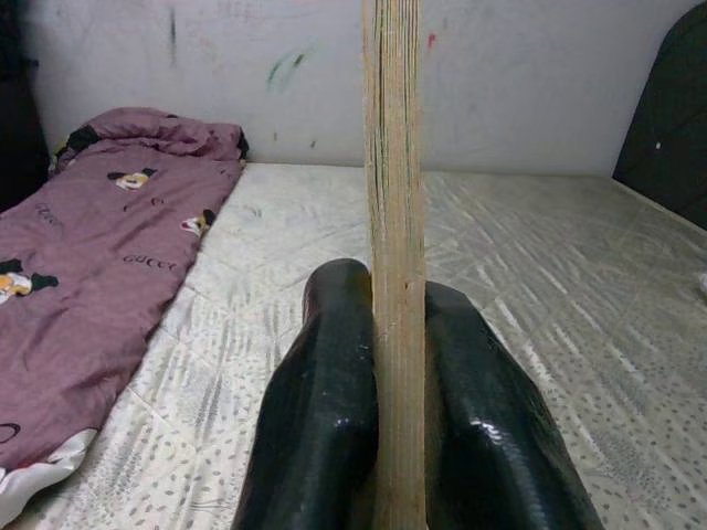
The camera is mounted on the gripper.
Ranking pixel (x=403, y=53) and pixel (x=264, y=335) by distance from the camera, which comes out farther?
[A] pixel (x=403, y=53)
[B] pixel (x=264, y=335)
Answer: [B] pixel (x=264, y=335)
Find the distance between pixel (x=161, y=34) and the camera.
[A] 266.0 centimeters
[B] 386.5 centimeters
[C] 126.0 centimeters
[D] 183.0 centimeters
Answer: [C] 126.0 centimeters
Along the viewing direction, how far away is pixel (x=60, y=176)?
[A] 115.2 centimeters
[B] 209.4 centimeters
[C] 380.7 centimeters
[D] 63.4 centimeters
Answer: [A] 115.2 centimeters
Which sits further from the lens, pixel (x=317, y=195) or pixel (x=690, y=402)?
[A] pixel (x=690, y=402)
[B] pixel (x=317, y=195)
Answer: [B] pixel (x=317, y=195)
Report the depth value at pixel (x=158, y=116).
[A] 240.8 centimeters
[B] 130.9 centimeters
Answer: [B] 130.9 centimeters
